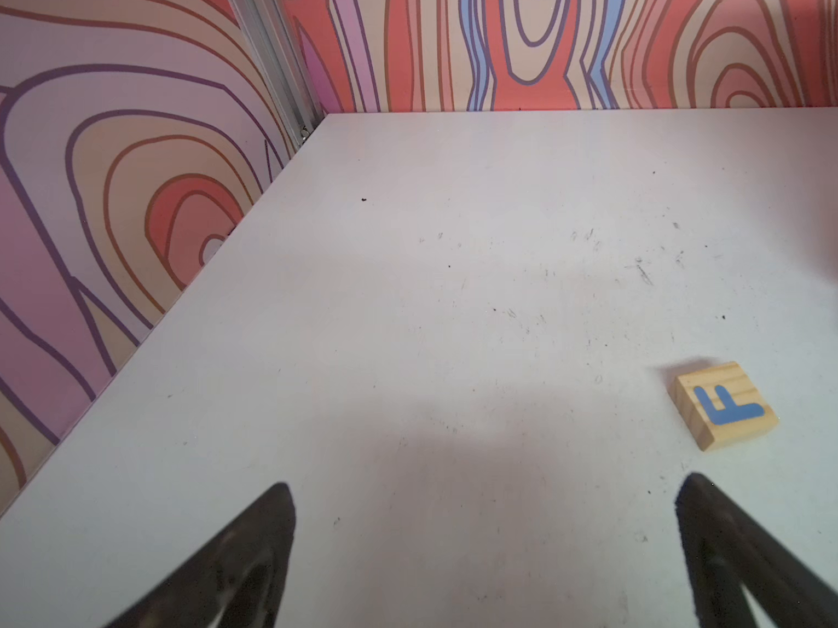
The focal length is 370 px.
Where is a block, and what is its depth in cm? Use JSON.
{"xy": [727, 413], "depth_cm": 15.6}
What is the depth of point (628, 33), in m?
0.344
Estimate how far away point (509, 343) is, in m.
0.204
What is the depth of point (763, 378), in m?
0.179
